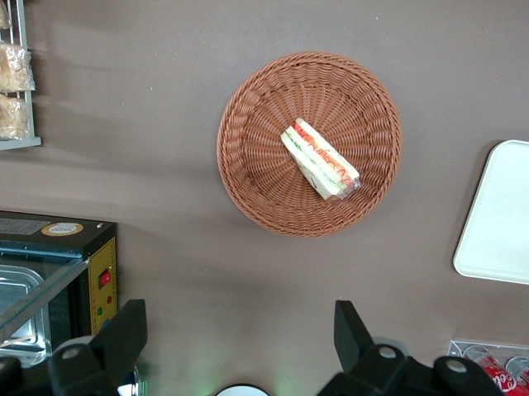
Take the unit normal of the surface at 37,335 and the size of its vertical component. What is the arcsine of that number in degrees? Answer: ~73°
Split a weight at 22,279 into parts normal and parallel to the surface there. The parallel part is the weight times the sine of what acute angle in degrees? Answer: ~1°
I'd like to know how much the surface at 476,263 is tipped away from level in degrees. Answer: ~0°
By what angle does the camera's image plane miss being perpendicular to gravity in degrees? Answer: ~16°
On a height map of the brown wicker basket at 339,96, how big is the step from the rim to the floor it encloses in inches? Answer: ~1.7 inches
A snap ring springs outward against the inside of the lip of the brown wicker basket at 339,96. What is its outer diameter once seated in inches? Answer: ~10.8 inches
